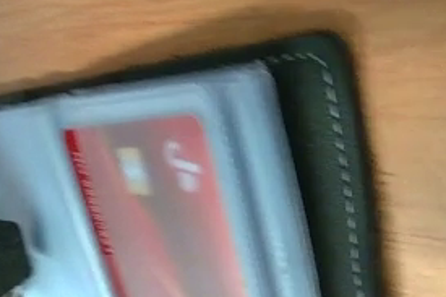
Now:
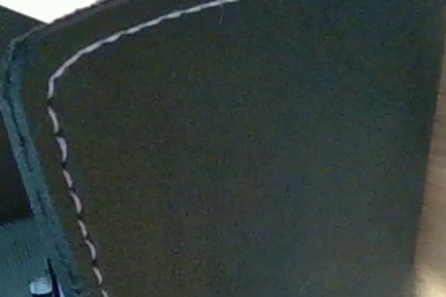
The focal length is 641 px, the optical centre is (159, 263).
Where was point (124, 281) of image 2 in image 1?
moved
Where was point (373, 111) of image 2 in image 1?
moved
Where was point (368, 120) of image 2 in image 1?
moved
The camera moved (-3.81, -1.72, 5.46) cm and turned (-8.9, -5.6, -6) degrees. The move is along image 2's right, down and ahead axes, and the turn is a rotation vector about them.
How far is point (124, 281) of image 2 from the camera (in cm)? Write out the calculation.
Match in image 1: it moved, so can't triangulate
Depth ≈ 7.8 cm
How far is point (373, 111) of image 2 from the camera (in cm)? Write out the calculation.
Match in image 1: it moved, so can't triangulate
Depth ≈ 9.4 cm
